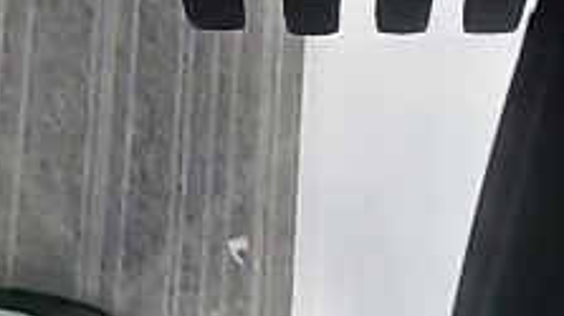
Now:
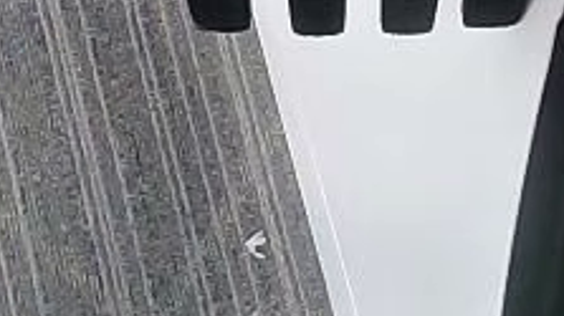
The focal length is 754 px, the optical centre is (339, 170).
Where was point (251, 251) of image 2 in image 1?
[231, 252]
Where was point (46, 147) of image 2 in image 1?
[64, 90]
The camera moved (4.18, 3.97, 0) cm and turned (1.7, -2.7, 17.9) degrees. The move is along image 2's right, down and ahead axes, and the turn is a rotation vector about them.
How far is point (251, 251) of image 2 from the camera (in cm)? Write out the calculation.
In image 1: (231, 252)
Lens distortion: small
Corrected for the turn = (231, 252) rotated by (-1.7, 2.7, -17.9) degrees = (300, 298)
Parallax in x = 300 - 251 = 49 px
Pixels from centre = 300 - 339 = -39 px
Depth = (focal length * move right - pixels from centre * move ahead) / parallax = (754 * 4.18 - (-39) * 0) / 49 = (3151.72 - 0) / 49 = 3151.72 / 49 = 64.3 cm
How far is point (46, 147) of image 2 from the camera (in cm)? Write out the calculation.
In image 1: (64, 90)
Lens distortion: small
Corrected for the turn = (64, 90) rotated by (-1.7, 2.7, -17.9) degrees = (96, 195)
Parallax in x = 96 - 46 = 50 px
Pixels from centre = 96 - 339 = -243 px
Depth = (focal length * move right - pixels from centre * move ahead) / parallax = (754 * 4.18 - (-243) * 0) / 50 = (3151.72 - 0) / 50 = 3151.72 / 50 = 63.0 cm
